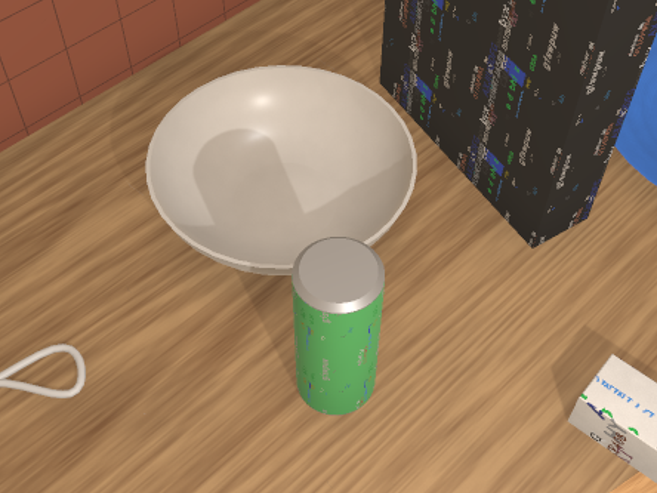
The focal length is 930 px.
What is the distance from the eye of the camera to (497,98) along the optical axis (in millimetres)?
655

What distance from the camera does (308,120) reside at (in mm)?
754

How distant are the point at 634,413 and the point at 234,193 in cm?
33.8

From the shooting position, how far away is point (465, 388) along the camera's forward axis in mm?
633

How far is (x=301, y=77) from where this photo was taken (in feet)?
2.442

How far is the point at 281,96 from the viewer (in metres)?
0.752

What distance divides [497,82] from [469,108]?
51mm

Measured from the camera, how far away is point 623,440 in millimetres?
586

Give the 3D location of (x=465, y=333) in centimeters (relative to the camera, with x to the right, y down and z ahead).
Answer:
(9.7, 6.2, 65.9)

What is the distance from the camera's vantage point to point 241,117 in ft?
2.458

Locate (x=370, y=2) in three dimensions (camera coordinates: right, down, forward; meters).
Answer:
(0.039, -0.229, 0.872)

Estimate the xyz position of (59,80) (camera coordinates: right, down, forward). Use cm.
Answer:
(-21.3, -13.2, 75.6)

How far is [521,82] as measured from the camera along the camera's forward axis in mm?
621

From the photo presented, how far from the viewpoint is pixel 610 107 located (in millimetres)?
607

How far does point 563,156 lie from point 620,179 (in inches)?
5.86
